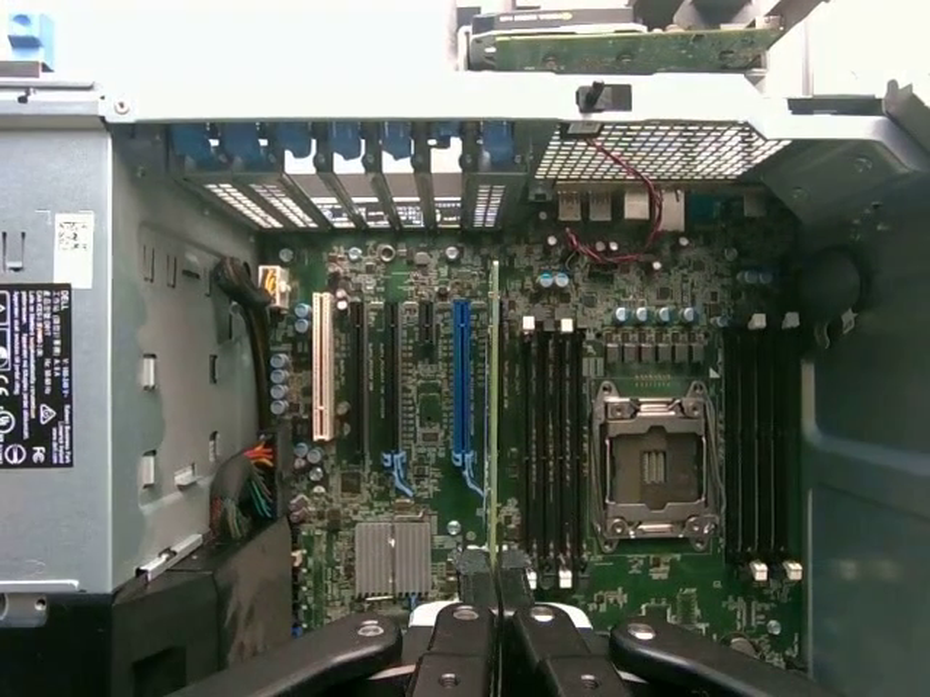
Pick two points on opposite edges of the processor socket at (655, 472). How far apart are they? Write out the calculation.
Real size ≈ 8.4 cm
Edge pixels: (655, 398), (655, 537)
Size in pixels = 537 − 398 = 139 px
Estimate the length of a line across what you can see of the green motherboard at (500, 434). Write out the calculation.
Real size ≈ 29.6 cm
Edge pixels: (295, 439), (783, 428)
Size in pixels = √((783 − 295)² + (439 − 428)²) = 488 px
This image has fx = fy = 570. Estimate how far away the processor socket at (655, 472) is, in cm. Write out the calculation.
Depth = focal length × real size ÷ size in pixels = 570 × 8.4 ÷ 139 = 34.4 cm
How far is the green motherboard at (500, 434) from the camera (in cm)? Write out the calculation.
Depth = focal length × real size ÷ size in pixels = 570 × 29.6 ÷ 488 = 34.6 cm
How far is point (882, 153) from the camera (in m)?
0.223
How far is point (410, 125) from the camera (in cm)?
23.0
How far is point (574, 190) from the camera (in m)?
0.329
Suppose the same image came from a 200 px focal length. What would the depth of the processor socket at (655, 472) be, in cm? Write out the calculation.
Depth = focal length × real size ÷ size in pixels = 200 × 8.4 ÷ 139 = 12.1 cm
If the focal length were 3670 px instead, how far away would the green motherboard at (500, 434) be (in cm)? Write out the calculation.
Depth = focal length × real size ÷ size in pixels = 3670 × 29.6 ÷ 488 = 222.6 cm
